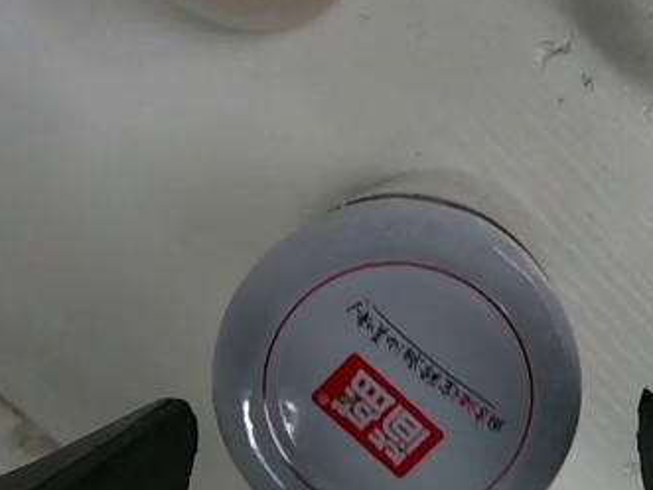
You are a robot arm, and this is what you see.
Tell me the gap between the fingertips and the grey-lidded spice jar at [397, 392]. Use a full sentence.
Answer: The straight-line distance between the gripper tips and the grey-lidded spice jar at [397, 392] is 23 millimetres.
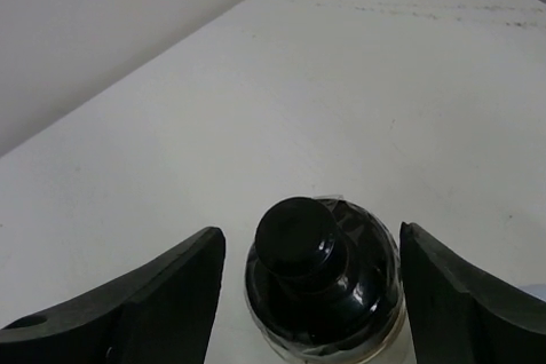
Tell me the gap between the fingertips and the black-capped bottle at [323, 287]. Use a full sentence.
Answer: The straight-line distance between the gripper tips and the black-capped bottle at [323, 287] is 19 millimetres.
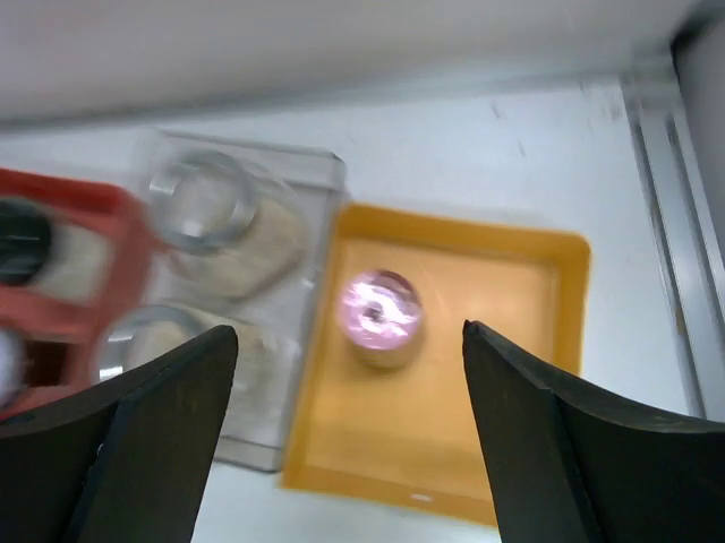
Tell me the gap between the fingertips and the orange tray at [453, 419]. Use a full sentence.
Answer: The straight-line distance between the gripper tips and the orange tray at [453, 419] is 224 millimetres.
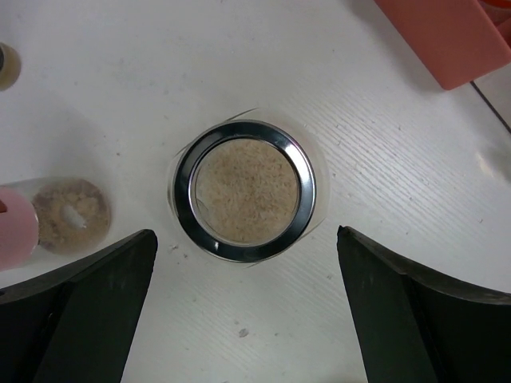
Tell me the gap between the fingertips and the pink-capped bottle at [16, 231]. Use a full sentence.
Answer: The straight-line distance between the gripper tips and the pink-capped bottle at [16, 231] is 119 millimetres.
